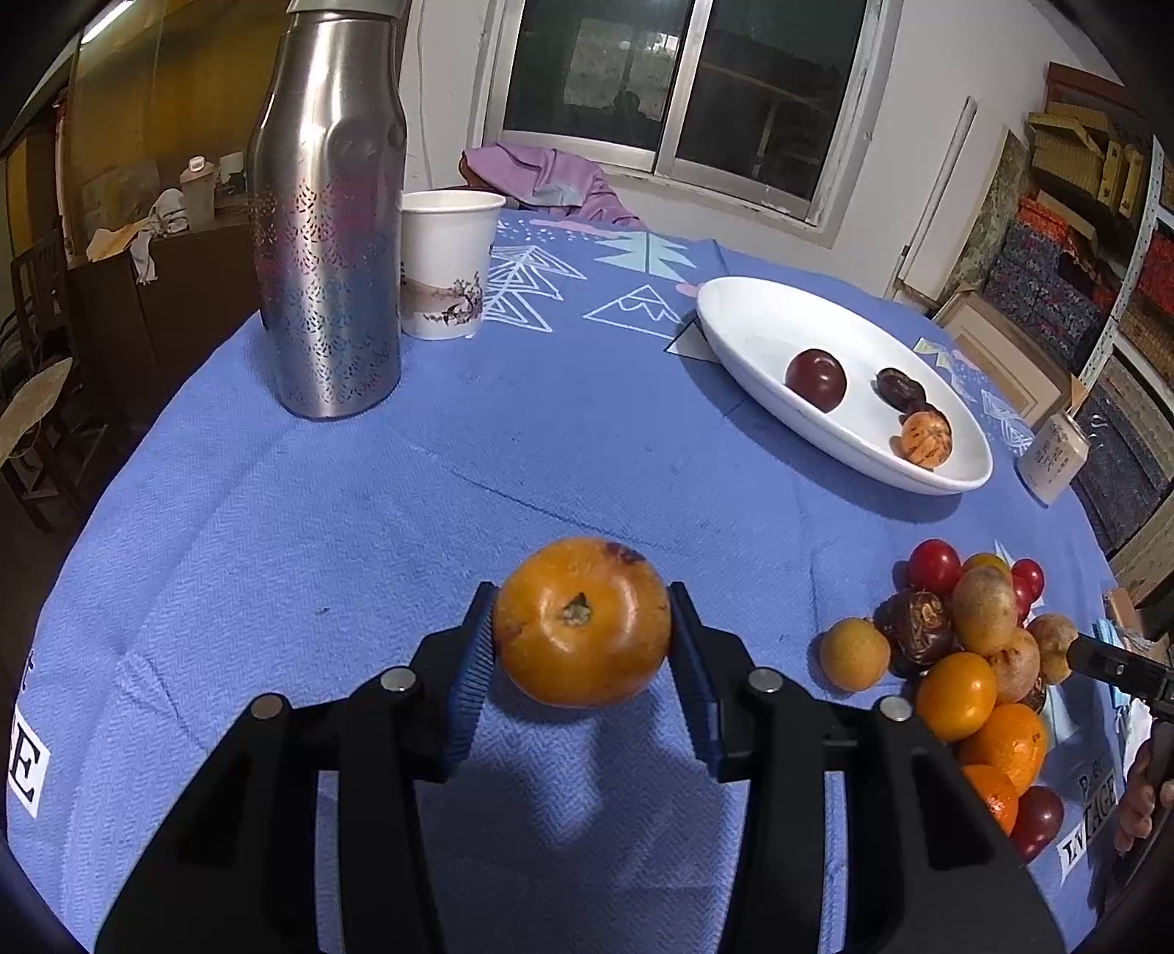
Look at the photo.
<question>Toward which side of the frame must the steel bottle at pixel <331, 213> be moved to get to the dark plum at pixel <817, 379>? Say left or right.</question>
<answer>Right.</answer>
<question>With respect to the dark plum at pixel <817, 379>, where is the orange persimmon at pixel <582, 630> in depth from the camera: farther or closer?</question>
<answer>Closer.</answer>
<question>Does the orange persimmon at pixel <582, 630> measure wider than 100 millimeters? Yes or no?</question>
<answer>No.</answer>
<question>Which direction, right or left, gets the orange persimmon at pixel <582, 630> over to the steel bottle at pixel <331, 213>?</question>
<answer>Left.</answer>
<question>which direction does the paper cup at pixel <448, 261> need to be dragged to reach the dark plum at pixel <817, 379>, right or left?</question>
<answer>Right.</answer>
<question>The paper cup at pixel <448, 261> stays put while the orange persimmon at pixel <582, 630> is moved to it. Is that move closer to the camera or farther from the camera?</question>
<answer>Farther.</answer>
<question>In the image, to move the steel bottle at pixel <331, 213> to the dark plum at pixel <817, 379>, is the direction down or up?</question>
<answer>Down.</answer>
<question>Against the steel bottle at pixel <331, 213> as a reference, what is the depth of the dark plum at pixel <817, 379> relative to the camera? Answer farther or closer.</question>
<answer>Farther.</answer>
